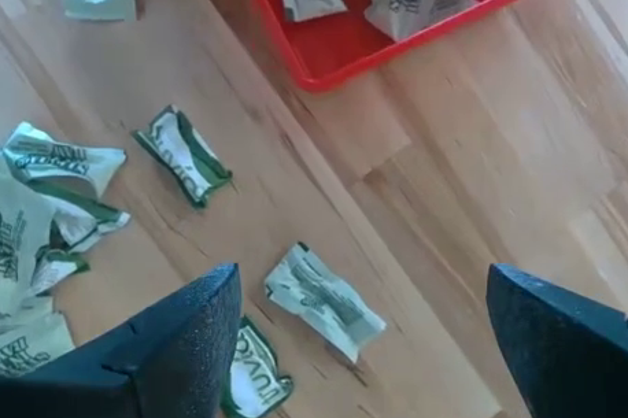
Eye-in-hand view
Relative to the gripper, which way, left or right in the camera view, is the green sachet seen at (x=173, y=141)'s sideways misalignment?
Options: right | left
left
Of the right or left border of the picture, which does the small white sachet seen at (x=8, y=355) sit away from?
Options: left | right
right
If this photo were flipped horizontally, which side of the small white sachet seen at (x=8, y=355) would the green sachet seen at (x=173, y=141) appear on, left or right?
Options: left | right
left
If paint floods the photo upward from the bottom, does the small white sachet seen at (x=8, y=355) stay clear of it longer than the green sachet seen at (x=173, y=141)?
Options: yes | no
no
Looking from the bottom of the picture upward, is the small white sachet seen at (x=8, y=355) seen earlier than the green sachet seen at (x=173, y=141)?
Options: yes | no
yes
